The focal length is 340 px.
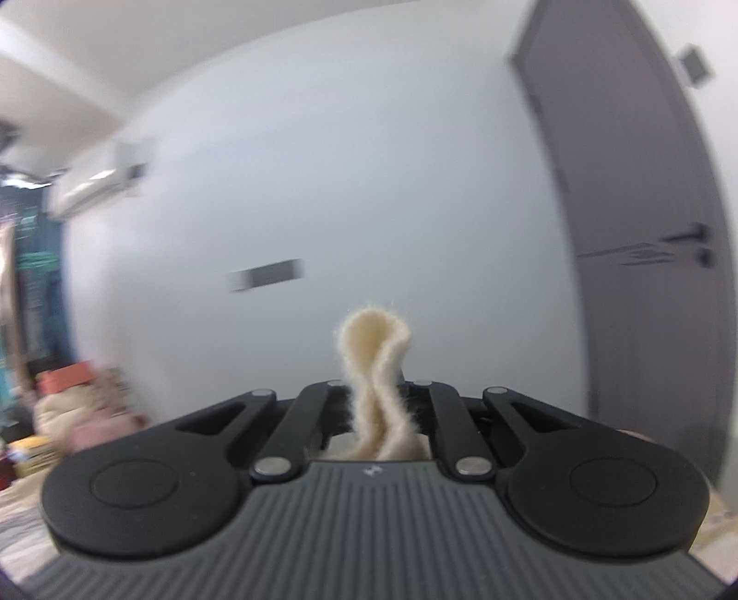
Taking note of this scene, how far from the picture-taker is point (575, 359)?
4.848 ft

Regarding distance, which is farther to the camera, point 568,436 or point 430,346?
point 430,346

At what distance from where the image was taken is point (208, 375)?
167.8 cm

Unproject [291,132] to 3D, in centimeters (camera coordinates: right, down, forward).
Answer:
(-44.8, -81.7, 163.6)

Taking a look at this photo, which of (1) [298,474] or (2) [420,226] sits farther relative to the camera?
(2) [420,226]

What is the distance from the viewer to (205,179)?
169.1 cm

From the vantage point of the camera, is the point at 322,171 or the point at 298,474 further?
the point at 322,171

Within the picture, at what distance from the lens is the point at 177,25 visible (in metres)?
1.261

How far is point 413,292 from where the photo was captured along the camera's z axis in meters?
1.563

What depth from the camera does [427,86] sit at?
61.42 inches

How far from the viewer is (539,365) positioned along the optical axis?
1.498 metres

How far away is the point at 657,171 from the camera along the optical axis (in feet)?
2.478

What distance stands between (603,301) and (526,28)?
54.82 inches

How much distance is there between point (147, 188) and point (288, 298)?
1.229 metres

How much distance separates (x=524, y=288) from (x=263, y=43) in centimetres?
209.3

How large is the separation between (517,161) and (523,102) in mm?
369

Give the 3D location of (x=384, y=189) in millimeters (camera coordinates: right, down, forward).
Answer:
(40, -464, 1582)
